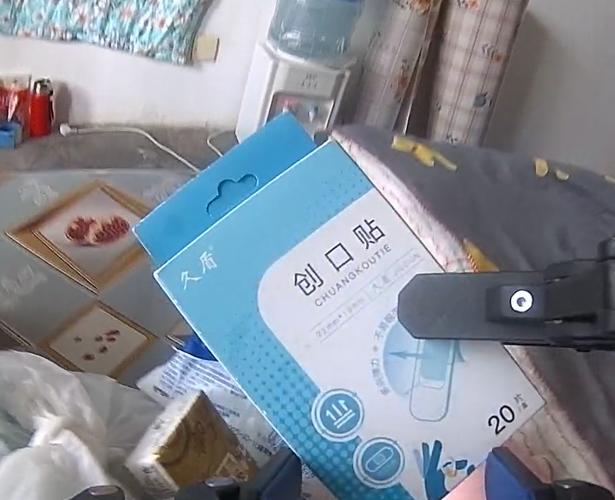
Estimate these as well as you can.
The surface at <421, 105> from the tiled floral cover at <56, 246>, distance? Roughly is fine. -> 160 centimeters
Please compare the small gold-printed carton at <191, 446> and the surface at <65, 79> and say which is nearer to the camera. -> The small gold-printed carton at <191, 446>
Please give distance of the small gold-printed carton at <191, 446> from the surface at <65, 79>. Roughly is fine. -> 170 centimeters
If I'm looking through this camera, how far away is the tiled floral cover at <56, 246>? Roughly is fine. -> 42 centimeters
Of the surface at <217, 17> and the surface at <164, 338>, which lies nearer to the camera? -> The surface at <164, 338>
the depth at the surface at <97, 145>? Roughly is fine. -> 160 centimeters
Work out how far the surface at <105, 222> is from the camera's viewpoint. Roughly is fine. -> 46 centimeters
